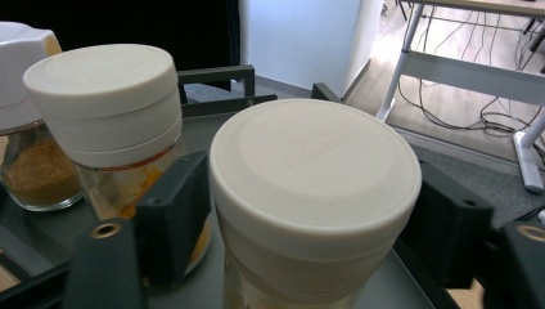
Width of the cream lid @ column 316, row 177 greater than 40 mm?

yes

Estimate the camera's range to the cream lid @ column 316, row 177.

around 66 mm

